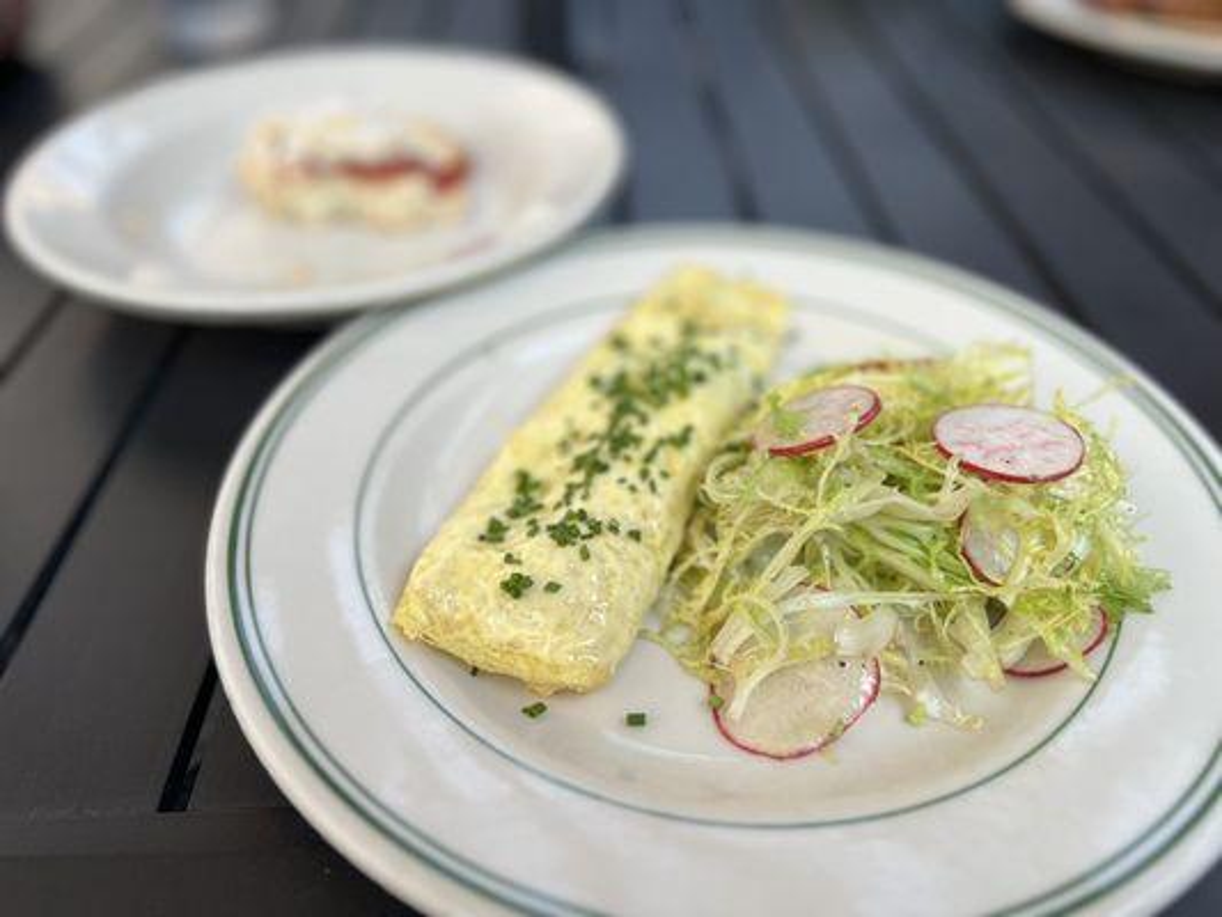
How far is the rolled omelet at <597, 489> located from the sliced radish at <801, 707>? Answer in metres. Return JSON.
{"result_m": 0.078}
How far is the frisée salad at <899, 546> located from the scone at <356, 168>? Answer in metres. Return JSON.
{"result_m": 0.273}
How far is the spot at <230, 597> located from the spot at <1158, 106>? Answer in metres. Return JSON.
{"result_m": 0.471}
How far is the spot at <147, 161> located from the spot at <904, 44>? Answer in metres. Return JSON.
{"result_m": 0.358}
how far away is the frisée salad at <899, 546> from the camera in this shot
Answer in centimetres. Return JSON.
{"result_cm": 38.1}
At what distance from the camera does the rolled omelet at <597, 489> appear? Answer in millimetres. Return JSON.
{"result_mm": 402}
